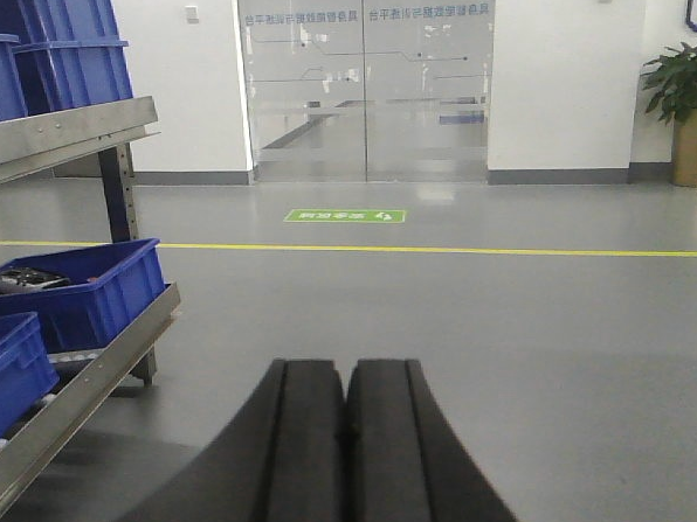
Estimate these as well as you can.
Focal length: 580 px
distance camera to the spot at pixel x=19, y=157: 1.2 meters
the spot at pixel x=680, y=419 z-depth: 1.6 meters
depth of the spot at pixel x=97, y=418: 1.7 meters
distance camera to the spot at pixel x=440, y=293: 2.4 meters
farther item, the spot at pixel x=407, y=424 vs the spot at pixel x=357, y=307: the spot at pixel x=357, y=307
